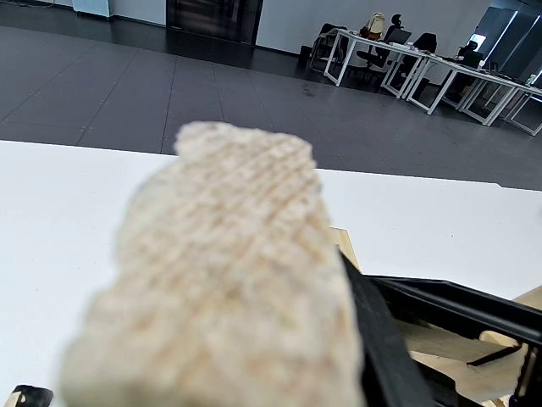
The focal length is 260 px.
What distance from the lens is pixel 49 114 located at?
1.527 m

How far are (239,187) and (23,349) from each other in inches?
8.28

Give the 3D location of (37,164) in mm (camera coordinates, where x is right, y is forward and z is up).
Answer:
(-255, 286, 53)

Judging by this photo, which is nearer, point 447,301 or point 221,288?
point 221,288

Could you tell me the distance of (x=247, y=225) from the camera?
0.226ft

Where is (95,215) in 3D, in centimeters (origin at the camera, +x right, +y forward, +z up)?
(-17.1, 25.8, -0.4)

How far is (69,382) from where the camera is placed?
0.048 metres

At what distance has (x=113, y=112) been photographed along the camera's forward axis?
1676 millimetres

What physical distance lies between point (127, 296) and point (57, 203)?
265 mm

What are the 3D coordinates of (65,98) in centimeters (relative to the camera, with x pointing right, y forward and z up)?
(-131.2, 167.3, 73.6)

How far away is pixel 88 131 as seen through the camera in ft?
4.904

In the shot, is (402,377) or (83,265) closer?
(402,377)

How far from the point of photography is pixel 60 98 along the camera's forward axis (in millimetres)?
1658

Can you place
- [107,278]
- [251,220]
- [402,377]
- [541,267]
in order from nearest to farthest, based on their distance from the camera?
[402,377] < [251,220] < [107,278] < [541,267]

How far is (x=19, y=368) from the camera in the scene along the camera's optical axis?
16.2cm

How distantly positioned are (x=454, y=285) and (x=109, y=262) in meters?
0.246

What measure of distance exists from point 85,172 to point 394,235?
0.392m

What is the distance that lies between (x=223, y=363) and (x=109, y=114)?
1.993 m

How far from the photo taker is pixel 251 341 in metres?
0.055

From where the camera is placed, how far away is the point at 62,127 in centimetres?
146.8

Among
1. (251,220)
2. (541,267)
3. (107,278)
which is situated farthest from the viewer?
(541,267)

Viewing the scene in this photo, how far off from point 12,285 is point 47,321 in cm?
4.5
